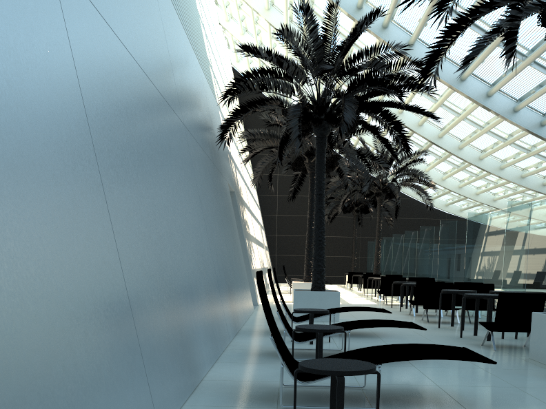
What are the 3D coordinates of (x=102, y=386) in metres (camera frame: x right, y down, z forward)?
(-0.92, 0.97, 3.14)

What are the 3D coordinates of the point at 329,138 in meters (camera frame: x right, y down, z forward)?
(1.41, -1.61, 15.75)

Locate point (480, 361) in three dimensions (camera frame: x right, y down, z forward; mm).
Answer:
(1728, 1281, 4819)

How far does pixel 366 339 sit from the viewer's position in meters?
9.77

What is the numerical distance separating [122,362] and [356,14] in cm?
1799

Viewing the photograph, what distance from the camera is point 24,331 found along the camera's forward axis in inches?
96.0

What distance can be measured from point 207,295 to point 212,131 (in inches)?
281

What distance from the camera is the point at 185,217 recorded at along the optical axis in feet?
24.3

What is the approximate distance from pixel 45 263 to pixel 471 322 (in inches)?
472

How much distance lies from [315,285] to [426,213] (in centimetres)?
2619

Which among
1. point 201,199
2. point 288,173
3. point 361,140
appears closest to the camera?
point 201,199

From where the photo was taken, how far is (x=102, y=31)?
532 centimetres

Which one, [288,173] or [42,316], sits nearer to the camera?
[42,316]

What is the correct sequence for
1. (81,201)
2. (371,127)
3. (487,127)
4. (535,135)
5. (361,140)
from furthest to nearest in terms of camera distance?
(361,140) > (487,127) > (535,135) > (371,127) > (81,201)

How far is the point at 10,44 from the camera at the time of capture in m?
3.19

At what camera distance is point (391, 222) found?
34.4m

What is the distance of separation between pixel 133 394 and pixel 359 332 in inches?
301

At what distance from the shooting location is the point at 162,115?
7.44m

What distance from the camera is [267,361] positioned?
726cm

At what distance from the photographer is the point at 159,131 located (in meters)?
6.98

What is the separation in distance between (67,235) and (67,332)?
0.58 metres

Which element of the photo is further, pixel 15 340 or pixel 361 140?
pixel 361 140

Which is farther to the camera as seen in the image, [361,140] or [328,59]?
[361,140]
